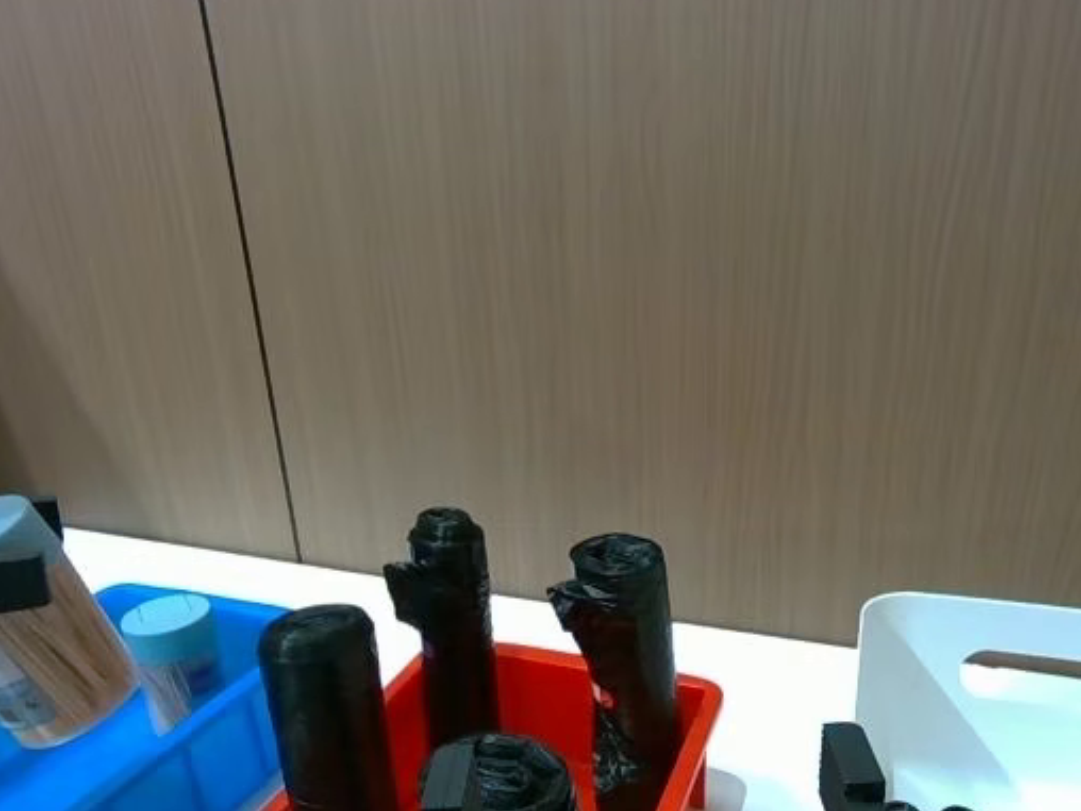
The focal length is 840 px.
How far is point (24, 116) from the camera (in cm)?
68.0
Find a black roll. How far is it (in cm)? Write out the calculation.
Location: (320, 660)
Opposite edges: (285, 785), (391, 770)
Span in pixels = sqrt((391 - 285)^2 + (785 - 770)^2) = 107 px
True span: about 4.2 cm
Distance from the camera = focal length * true span / span in pixels = 840 * 4.2 / 107 = 33.0 cm
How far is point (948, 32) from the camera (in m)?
0.473
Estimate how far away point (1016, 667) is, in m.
0.597
